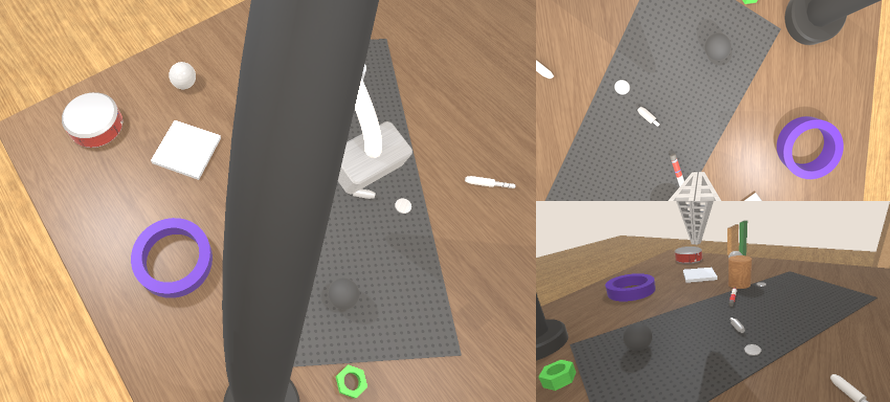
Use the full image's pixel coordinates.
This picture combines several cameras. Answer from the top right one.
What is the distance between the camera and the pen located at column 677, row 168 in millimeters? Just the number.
253

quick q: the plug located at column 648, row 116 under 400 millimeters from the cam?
yes

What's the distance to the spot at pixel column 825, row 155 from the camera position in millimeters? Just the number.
269

